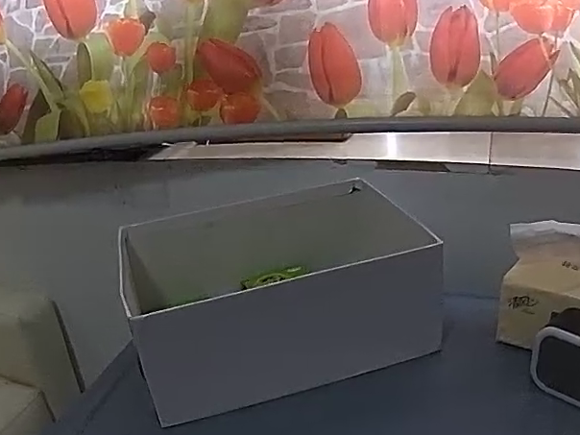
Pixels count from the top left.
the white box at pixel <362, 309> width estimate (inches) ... 11
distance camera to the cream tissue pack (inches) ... 21
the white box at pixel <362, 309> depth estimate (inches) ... 21
